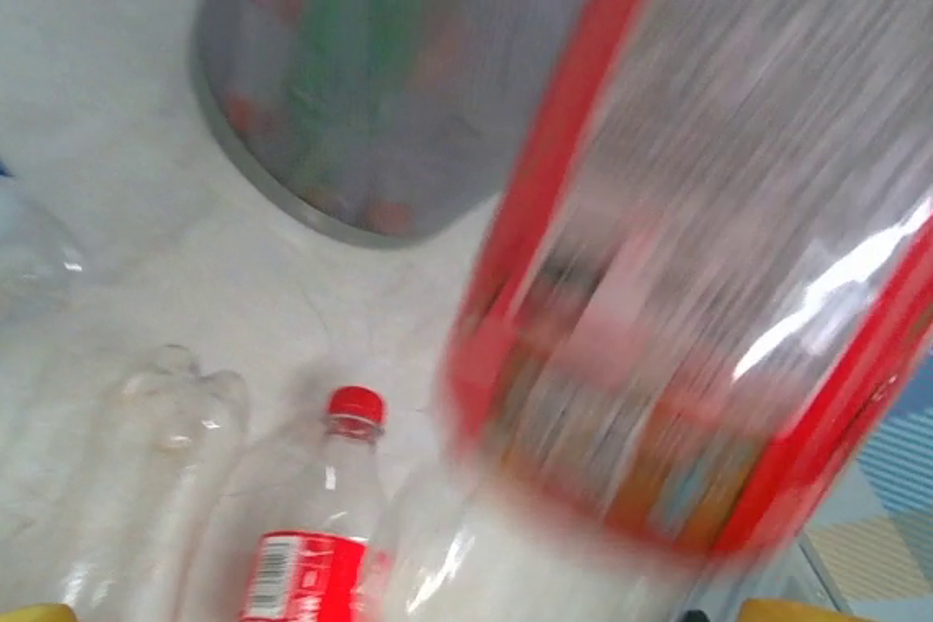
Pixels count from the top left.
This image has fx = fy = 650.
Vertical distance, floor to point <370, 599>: 0.059 m
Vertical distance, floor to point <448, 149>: 0.102 m
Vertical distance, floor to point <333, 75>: 0.098 m
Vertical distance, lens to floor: 0.297 m
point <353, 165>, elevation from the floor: 0.062 m
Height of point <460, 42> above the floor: 0.159 m
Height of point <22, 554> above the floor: 0.000 m
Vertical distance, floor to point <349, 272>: 0.000 m
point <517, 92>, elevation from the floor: 0.157 m
